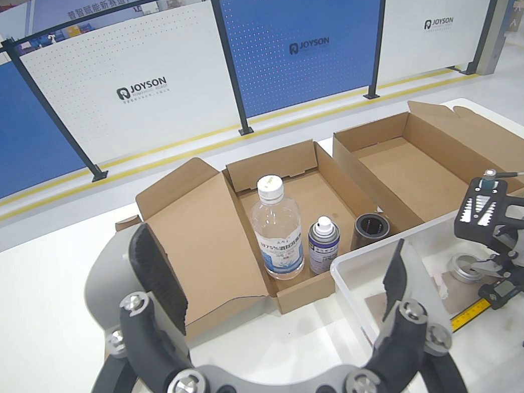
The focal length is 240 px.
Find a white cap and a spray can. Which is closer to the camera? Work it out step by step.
White cap: at (271, 186), depth ≈ 27.6 cm
Spray can: at (324, 236), depth ≈ 32.8 cm
Compare the depths: 27.6 < 32.8
Closer: white cap
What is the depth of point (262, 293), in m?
0.317
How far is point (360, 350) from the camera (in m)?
0.321
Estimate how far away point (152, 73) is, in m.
1.879
